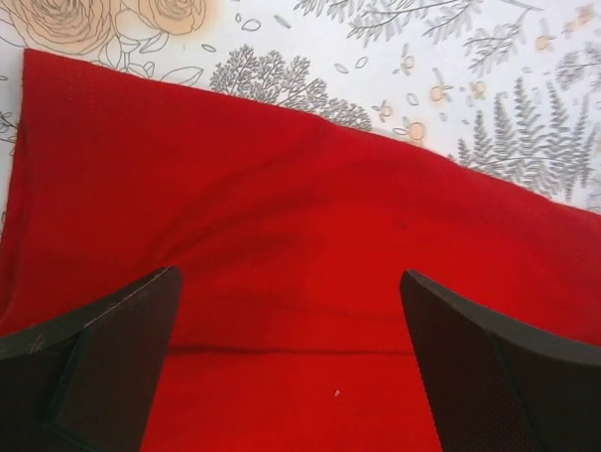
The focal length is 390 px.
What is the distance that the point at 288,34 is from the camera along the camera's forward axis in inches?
7.06

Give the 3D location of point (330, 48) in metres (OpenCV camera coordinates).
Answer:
(0.015, -0.086, 0.190)

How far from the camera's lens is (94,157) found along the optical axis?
0.155 m

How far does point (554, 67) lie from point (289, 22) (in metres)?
0.191

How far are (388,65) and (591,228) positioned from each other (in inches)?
9.42

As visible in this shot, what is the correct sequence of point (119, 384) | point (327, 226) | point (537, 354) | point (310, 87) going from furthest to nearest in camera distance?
1. point (327, 226)
2. point (310, 87)
3. point (119, 384)
4. point (537, 354)

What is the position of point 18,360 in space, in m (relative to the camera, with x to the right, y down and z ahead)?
(-0.047, 0.022, 0.062)

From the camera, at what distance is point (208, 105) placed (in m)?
0.170

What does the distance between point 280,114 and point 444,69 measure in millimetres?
106

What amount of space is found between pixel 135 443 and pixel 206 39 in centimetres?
15.3

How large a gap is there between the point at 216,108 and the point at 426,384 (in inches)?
5.37

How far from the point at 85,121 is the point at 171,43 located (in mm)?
47

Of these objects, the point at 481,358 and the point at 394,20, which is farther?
the point at 394,20

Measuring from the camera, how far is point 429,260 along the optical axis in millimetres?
250

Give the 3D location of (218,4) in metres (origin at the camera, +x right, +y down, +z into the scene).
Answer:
(-0.035, -0.094, 0.164)

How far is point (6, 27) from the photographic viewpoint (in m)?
0.136

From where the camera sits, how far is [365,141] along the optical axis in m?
0.205

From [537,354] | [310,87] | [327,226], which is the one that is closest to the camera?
[537,354]

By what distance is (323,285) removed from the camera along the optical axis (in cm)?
21.9

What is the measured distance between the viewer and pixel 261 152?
183mm

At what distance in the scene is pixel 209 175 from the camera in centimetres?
17.5

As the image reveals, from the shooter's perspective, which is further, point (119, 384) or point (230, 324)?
point (230, 324)

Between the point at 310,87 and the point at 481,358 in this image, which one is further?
the point at 310,87
